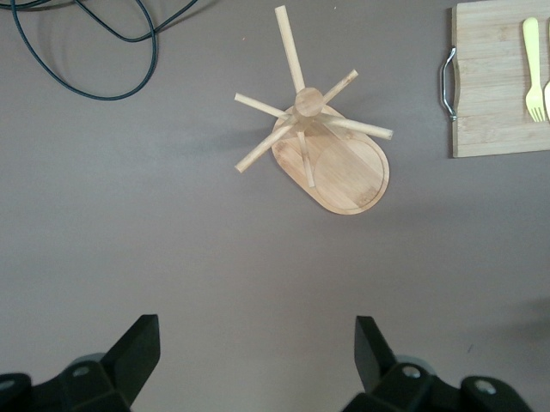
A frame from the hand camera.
Which is at a greater distance from the camera, pixel (91, 366) or pixel (331, 360)?
=> Pixel (331, 360).
Given 90 cm, is pixel (101, 163) nearer the camera than that? Answer yes or no.
=> Yes.
Give me the direct distance from pixel (449, 260) to pixel (331, 360). No need to be exact.
=> Approximately 28 cm.
What depth does the camera see pixel (246, 30) at? No need to be exact.
=> Approximately 54 cm.
What's the camera's distance to pixel (525, 328)? No need to be exact.
=> Approximately 61 cm.
Find the distance between pixel (449, 260) and the camera. No need to be exact.
=> Approximately 59 cm.
Find the depth of pixel (246, 66). No need to be exact.
=> Approximately 55 cm.
Please compute the straight-line distance between pixel (91, 366) and pixel (246, 66). No need to be exact.
=> Approximately 53 cm.
